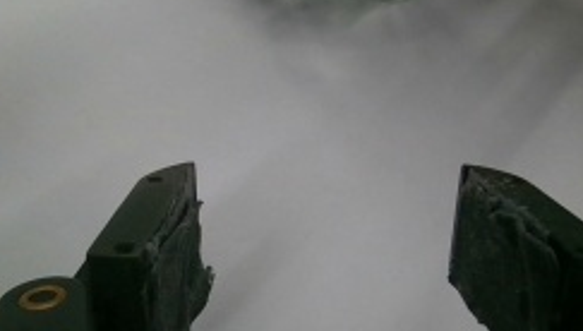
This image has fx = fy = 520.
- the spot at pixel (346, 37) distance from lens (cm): 20
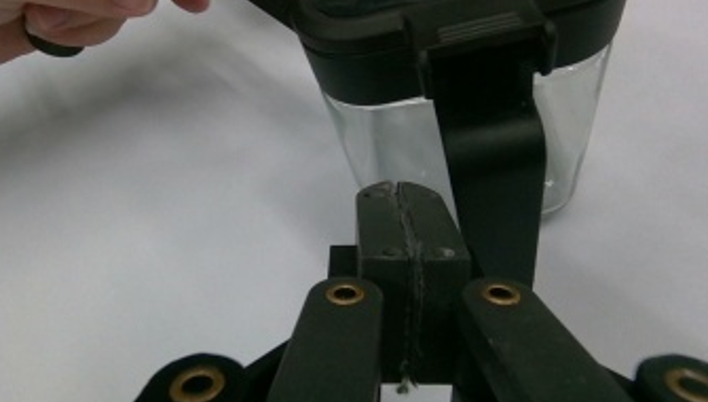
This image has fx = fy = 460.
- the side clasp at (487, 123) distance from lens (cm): 9
